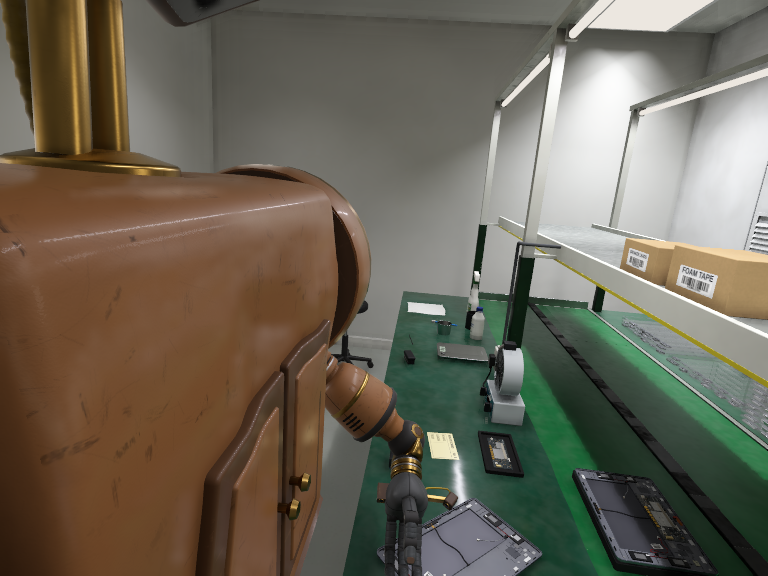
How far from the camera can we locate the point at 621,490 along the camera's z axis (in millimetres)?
1096

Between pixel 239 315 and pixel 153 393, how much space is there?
0.063 metres

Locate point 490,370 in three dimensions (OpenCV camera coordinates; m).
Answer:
(0.412, 0.319, 1.688)

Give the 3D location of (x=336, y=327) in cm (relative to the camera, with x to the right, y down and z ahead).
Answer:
(-4.6, 3.8, 42.5)

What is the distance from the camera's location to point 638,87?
3.297 metres

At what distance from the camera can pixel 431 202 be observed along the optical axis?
363.7 centimetres

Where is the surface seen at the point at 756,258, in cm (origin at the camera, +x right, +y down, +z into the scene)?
(70.0, -5.5, 82.0)

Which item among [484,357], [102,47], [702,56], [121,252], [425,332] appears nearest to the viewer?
[121,252]

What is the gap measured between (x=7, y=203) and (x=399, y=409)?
142.2 centimetres

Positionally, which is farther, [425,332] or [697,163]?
[697,163]

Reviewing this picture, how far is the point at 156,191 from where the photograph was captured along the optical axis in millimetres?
145

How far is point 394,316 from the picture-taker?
12.790 ft

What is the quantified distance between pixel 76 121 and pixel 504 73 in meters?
3.691

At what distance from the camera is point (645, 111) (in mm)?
2435

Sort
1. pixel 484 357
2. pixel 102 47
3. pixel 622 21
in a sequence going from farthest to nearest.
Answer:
pixel 622 21 > pixel 484 357 > pixel 102 47

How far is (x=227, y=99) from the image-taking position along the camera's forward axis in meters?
3.600

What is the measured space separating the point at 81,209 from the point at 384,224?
11.971ft

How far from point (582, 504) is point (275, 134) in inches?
134.89

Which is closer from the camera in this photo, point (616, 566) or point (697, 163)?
point (616, 566)

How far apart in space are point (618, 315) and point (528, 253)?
162.0 centimetres

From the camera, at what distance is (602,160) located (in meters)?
3.439

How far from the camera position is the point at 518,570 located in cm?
86.2

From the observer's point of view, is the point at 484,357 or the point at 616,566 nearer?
the point at 616,566
